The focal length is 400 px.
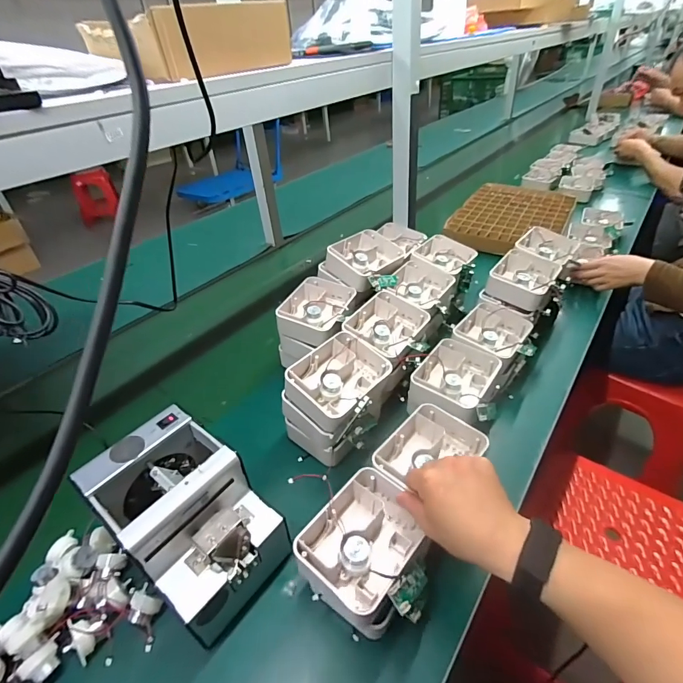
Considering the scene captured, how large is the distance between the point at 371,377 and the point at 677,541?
634 millimetres

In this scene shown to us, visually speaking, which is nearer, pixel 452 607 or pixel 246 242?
pixel 452 607

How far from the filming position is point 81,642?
404 mm

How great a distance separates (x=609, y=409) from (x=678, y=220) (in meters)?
0.800

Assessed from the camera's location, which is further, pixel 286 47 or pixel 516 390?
pixel 516 390

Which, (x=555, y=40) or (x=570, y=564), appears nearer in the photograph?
(x=570, y=564)

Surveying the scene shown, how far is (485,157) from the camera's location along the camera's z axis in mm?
2301

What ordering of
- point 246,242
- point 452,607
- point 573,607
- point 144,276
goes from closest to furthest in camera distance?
1. point 573,607
2. point 452,607
3. point 144,276
4. point 246,242

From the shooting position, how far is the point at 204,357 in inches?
31.24

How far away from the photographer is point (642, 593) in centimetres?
29.2

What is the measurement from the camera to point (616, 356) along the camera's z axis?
100.7 cm

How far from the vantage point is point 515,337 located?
67.0 centimetres

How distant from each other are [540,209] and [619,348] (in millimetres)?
440

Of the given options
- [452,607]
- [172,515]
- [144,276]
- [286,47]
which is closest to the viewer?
[172,515]

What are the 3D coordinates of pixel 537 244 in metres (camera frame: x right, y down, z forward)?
(0.401, -0.198, 0.803)

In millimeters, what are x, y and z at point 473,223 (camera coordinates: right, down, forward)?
(363, -325, 1076)

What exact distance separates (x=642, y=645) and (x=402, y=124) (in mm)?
791

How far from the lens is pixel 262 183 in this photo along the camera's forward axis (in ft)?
3.479

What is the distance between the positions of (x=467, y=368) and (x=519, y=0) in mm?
1285

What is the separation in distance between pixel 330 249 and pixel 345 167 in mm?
1317

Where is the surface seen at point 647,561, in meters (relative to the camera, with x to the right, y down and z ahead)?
(0.524, 0.376, 0.677)

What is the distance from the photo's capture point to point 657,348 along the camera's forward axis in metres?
0.962

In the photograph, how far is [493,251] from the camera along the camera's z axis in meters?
0.952
